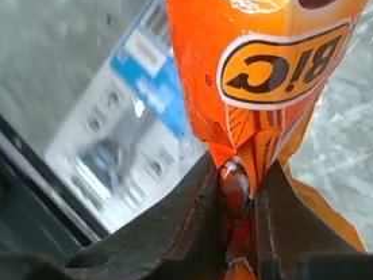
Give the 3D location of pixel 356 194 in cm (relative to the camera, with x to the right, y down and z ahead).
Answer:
(11.0, 3.5, 33.7)

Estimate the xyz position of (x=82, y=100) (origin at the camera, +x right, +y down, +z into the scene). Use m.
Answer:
(-0.080, -0.032, 0.432)

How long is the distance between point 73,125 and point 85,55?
2.30 inches

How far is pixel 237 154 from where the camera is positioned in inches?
4.40

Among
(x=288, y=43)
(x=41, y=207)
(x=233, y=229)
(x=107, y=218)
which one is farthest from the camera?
(x=41, y=207)

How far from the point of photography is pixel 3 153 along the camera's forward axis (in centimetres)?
48.6

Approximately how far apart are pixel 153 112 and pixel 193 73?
0.27 meters

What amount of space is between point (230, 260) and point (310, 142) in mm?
234

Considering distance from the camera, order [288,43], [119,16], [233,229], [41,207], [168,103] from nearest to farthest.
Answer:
1. [288,43]
2. [233,229]
3. [168,103]
4. [119,16]
5. [41,207]

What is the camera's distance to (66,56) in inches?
16.97

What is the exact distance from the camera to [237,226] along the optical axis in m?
0.12

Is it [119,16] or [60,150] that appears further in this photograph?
[60,150]

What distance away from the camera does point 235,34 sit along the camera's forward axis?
0.10 meters

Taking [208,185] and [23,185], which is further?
[23,185]

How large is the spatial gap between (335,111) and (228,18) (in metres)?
0.25

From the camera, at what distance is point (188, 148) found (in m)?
0.39

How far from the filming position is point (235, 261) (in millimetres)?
124

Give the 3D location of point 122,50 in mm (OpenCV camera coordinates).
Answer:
(-44, -63, 378)

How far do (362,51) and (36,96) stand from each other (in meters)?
0.27

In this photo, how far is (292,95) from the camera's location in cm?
10.5

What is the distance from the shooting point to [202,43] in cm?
10.4

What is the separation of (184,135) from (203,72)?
10.56 inches

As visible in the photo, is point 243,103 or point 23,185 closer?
point 243,103
